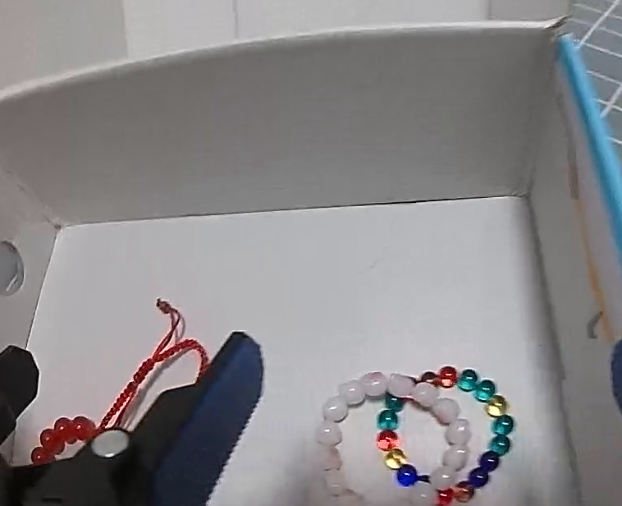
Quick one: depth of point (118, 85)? That's 8.9 inches.
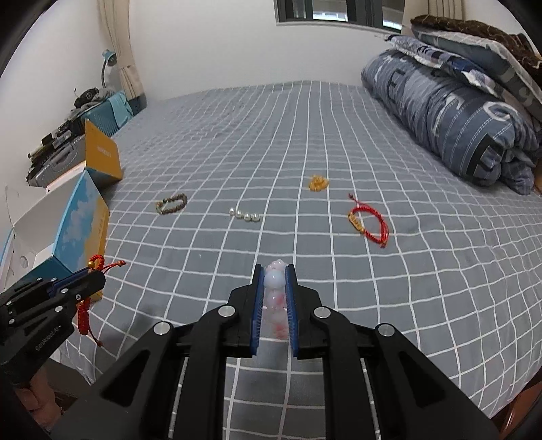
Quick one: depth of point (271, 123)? That's 26.5 inches.
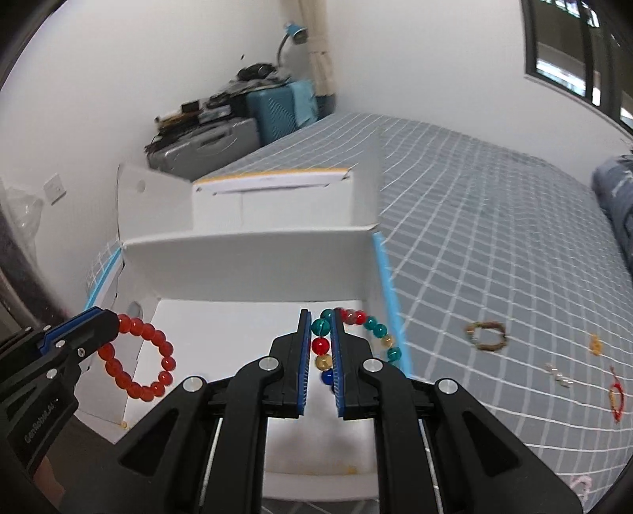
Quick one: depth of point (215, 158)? That's 31.3 inches.
